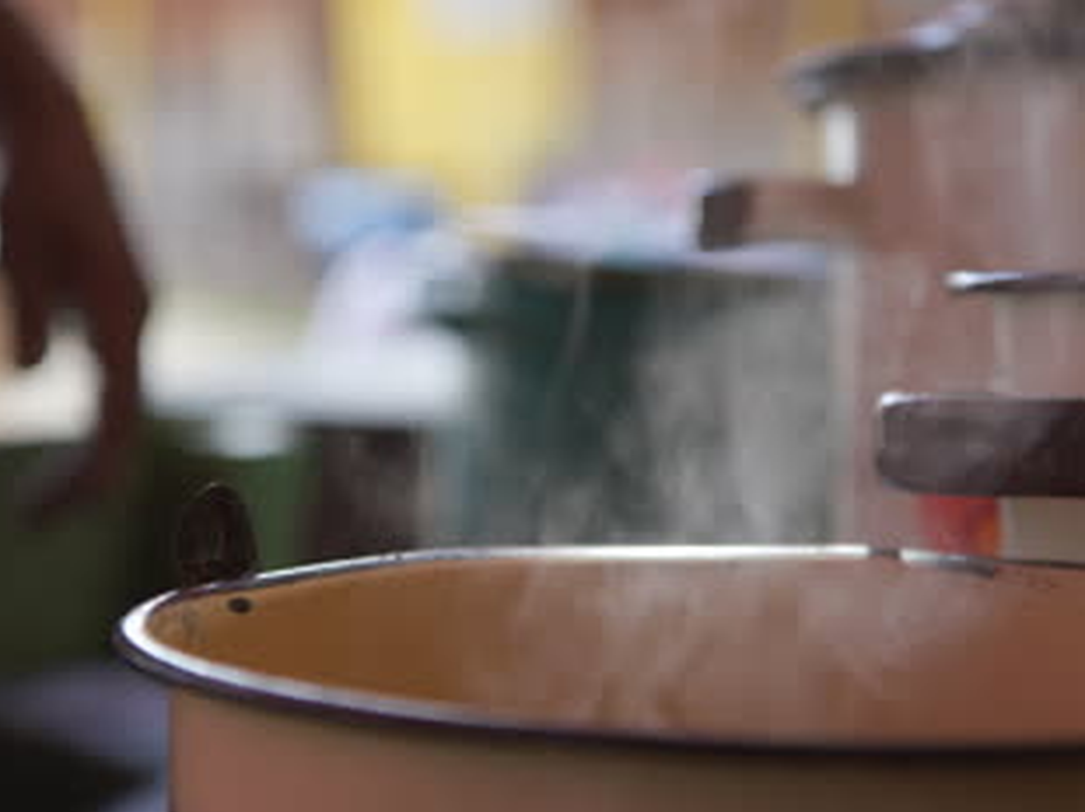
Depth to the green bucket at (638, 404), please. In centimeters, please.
165.5
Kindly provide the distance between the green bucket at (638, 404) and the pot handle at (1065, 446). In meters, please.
0.663
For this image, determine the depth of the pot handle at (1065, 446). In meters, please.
1.009
